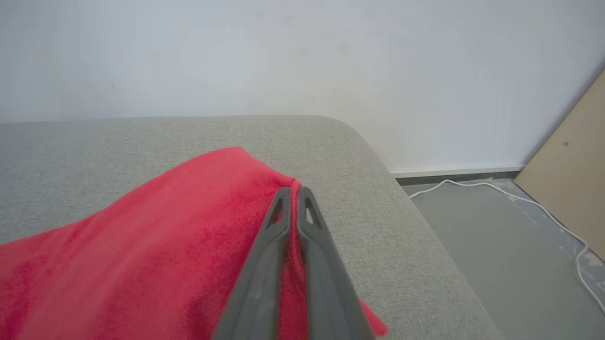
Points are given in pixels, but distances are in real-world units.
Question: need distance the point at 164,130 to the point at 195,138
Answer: roughly 0.034 meters

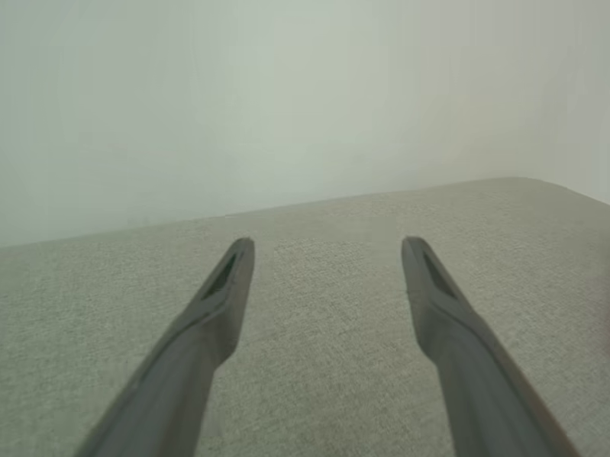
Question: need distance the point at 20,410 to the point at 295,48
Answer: roughly 0.405 meters

